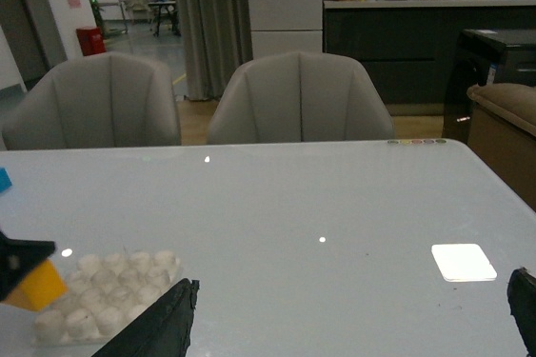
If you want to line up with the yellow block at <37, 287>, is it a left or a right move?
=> Left
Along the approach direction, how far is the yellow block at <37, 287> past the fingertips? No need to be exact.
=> About 18 cm
